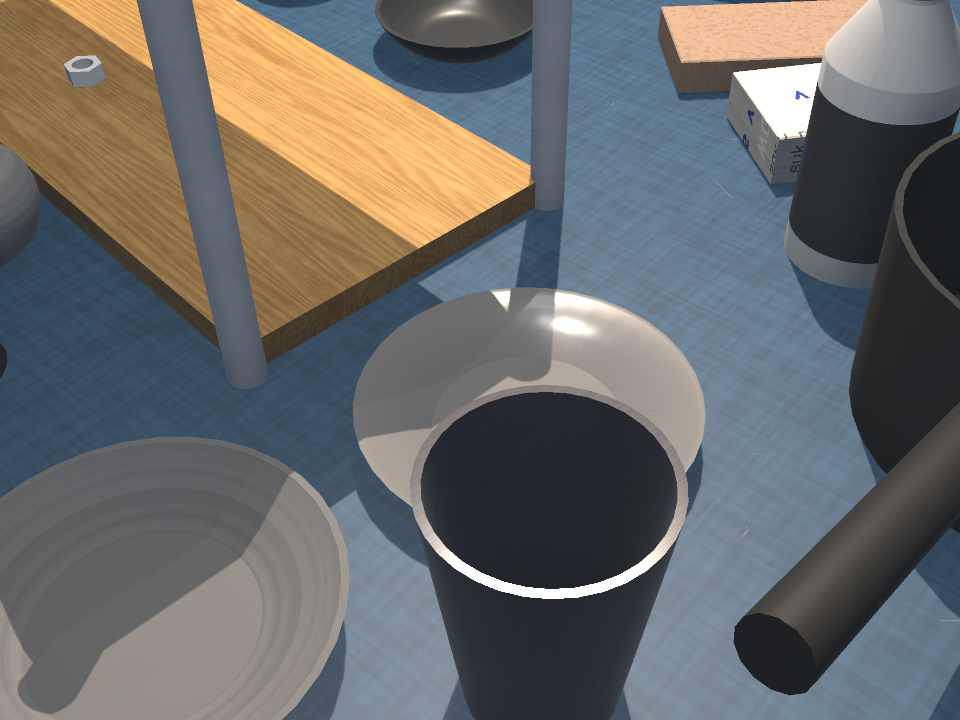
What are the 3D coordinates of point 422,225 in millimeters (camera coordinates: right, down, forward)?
(-28, -67, 553)

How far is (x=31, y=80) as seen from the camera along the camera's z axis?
0.67 metres

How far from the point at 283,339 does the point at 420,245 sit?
0.08 metres

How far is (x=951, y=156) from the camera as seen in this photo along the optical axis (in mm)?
463

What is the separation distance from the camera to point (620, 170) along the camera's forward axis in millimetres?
613

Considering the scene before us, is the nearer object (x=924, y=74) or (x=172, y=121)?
(x=172, y=121)

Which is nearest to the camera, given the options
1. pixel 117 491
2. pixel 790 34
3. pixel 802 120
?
pixel 117 491

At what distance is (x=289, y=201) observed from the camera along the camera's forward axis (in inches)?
22.42

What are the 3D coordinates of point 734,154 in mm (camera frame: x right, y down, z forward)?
(142, -115, 623)

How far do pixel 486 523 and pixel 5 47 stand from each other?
50.9 centimetres

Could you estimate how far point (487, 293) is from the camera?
0.51 metres

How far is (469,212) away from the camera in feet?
1.84

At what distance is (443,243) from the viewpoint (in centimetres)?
55.1

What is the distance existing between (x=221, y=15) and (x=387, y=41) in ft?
0.36

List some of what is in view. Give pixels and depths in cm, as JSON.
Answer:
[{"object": "cup", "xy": [546, 527], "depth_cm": 37.6}]

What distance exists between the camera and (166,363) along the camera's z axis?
0.51 metres

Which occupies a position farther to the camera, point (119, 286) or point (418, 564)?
point (119, 286)

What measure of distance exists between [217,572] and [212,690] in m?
0.05
